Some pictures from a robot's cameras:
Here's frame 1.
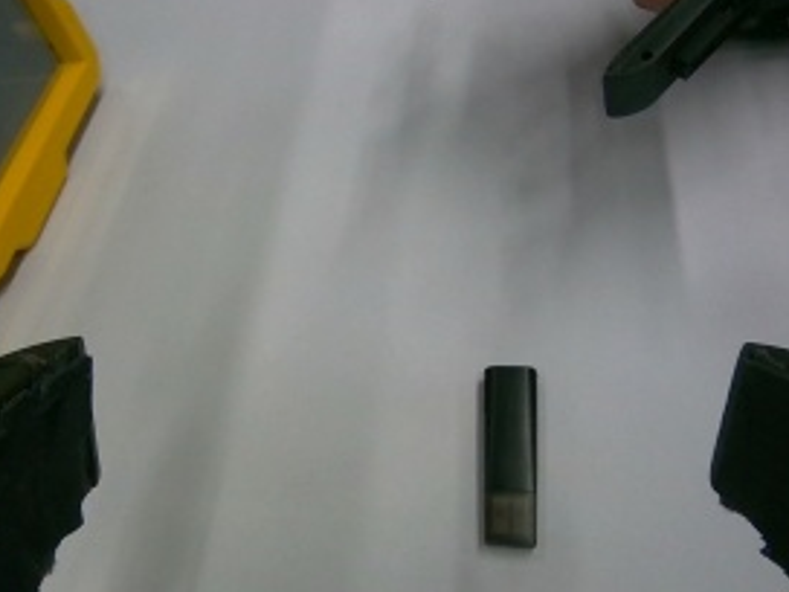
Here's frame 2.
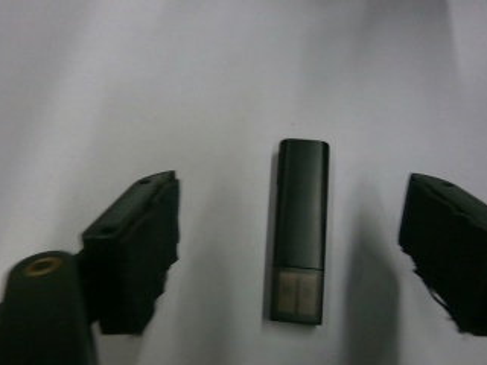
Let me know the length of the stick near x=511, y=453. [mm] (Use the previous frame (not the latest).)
Approx. 60 mm.

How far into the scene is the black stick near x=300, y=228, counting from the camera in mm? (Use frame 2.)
Approx. 106 mm.

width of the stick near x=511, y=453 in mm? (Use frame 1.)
Approx. 17 mm.

